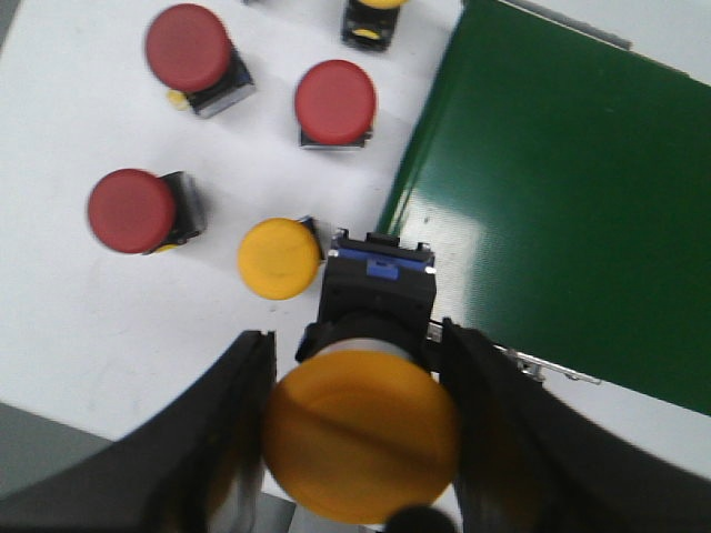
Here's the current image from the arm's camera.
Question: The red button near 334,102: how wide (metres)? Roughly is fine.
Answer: 0.04 m

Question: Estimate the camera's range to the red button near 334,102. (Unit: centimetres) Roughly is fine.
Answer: 25 cm

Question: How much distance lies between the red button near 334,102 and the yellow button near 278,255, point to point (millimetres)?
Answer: 75 mm

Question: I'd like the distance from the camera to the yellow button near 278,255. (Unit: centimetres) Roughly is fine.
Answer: 25 cm

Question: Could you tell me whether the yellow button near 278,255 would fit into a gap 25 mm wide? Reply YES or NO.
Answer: NO

